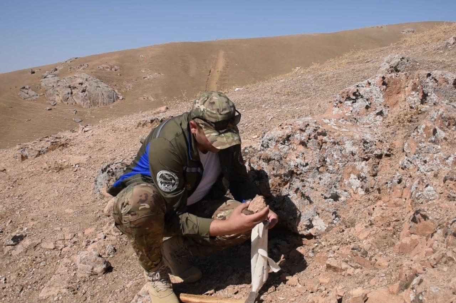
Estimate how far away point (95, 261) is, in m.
3.102
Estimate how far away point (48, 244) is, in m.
3.604
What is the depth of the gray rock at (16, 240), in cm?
366.0
